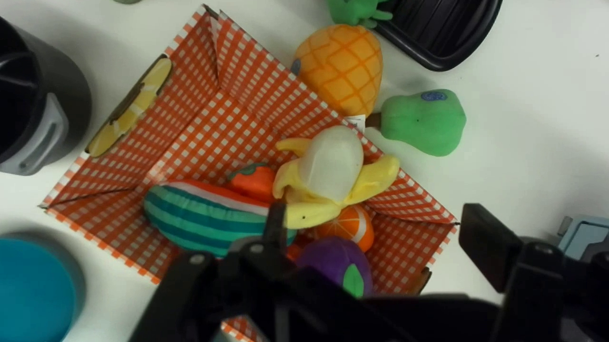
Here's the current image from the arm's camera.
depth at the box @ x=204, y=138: 32.8 centimeters
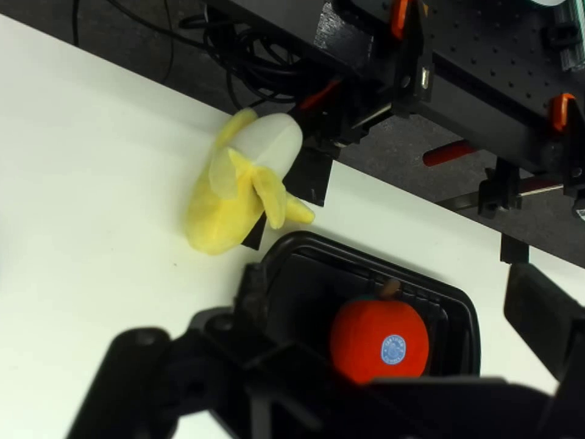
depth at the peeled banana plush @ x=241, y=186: 30.4 centimeters
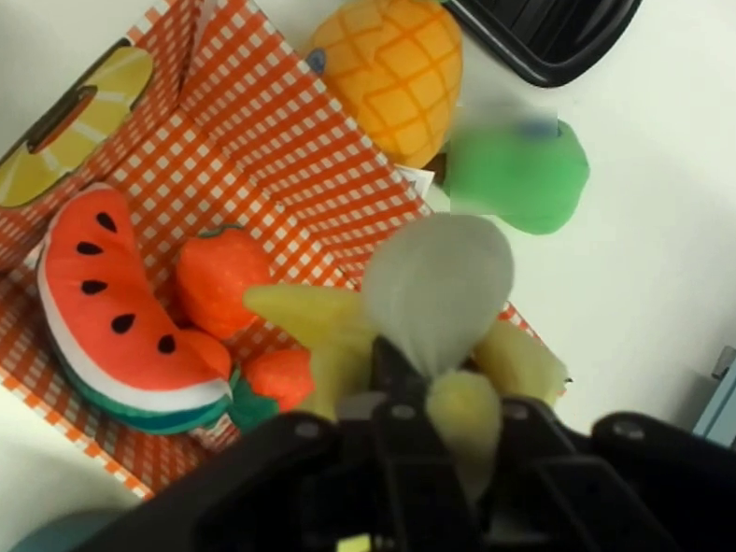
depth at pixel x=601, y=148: 48.2 centimeters
